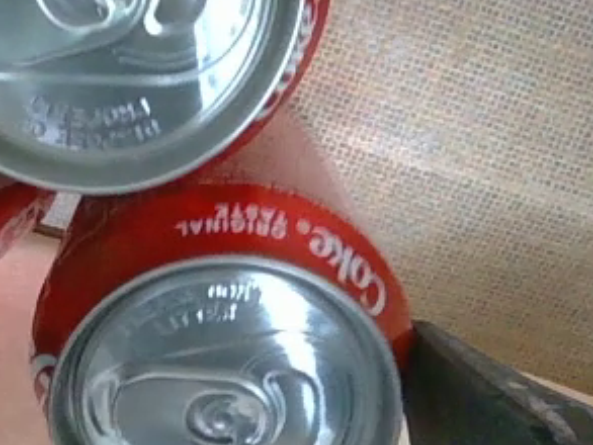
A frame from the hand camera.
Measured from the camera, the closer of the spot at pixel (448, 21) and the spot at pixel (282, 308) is the spot at pixel (282, 308).
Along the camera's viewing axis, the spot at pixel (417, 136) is 22 cm out.
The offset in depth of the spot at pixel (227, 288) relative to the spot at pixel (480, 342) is -14 cm.
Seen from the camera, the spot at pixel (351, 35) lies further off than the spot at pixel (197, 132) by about 11 cm.
